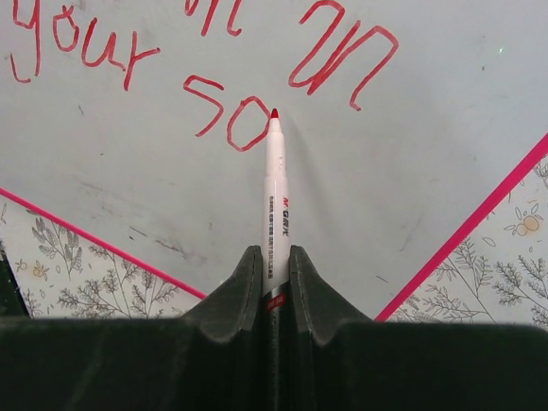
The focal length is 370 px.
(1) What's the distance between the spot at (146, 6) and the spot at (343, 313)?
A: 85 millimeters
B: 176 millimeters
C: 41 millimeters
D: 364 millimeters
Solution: B: 176 millimeters
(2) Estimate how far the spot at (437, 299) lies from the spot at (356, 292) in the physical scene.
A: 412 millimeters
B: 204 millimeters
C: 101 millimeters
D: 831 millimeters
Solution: C: 101 millimeters
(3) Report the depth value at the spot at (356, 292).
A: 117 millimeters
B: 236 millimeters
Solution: B: 236 millimeters
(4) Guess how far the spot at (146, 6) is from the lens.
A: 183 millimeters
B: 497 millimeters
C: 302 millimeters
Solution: A: 183 millimeters
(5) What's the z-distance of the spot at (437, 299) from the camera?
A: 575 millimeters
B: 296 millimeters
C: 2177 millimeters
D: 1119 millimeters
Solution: B: 296 millimeters
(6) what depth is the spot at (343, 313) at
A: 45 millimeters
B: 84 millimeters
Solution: B: 84 millimeters
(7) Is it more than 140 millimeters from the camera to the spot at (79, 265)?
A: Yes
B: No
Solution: A: Yes
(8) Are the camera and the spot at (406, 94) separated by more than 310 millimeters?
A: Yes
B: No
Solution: B: No
